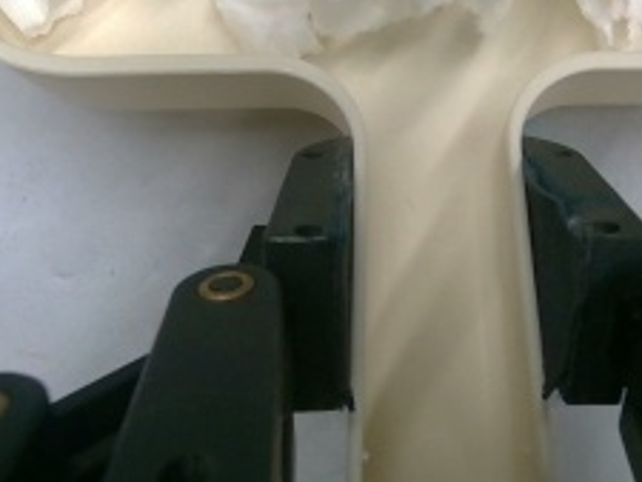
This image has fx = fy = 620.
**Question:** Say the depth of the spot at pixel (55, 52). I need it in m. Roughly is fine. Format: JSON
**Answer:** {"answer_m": 0.12}

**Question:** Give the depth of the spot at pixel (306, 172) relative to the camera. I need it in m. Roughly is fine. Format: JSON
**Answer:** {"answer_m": 0.09}

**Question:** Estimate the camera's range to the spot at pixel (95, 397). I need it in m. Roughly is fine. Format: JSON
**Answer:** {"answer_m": 0.07}

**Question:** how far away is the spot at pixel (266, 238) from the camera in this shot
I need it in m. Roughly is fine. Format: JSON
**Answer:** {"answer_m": 0.07}

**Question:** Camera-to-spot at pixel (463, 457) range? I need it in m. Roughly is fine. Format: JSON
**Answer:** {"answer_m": 0.09}

